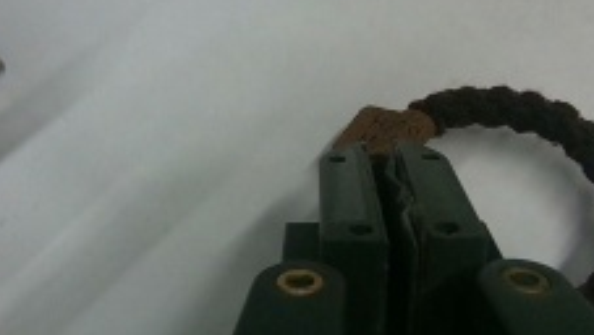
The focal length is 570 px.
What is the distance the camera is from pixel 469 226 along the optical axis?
7.7 cm

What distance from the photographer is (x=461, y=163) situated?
11.8 cm

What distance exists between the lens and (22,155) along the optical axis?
5.19 inches

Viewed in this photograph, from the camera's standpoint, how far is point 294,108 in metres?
0.136

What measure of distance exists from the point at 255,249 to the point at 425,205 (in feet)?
0.162

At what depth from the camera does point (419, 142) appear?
107mm

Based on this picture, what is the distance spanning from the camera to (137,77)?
0.141m

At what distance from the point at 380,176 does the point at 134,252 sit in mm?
55

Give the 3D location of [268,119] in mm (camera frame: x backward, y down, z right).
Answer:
(-135, -11, -7)

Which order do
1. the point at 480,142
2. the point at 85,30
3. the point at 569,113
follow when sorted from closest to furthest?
the point at 569,113 → the point at 480,142 → the point at 85,30

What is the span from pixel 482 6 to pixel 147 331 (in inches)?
4.49

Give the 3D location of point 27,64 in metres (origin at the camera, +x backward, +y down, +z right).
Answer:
(-0.143, -0.026, -0.066)

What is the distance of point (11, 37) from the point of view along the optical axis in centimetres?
14.7

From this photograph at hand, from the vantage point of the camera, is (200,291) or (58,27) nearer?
(200,291)

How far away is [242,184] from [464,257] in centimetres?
6.3

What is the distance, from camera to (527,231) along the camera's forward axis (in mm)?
120

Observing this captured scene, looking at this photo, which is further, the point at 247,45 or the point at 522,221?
the point at 247,45
